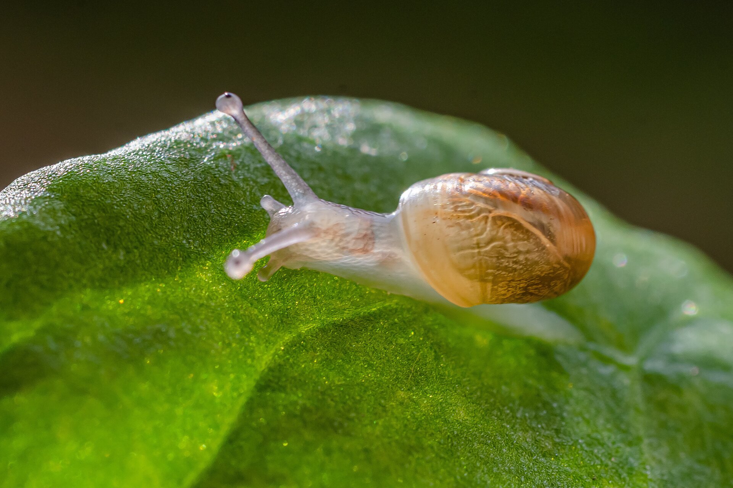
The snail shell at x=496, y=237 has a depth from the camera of 3.2 cm.
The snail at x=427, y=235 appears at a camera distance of 3.2 cm.
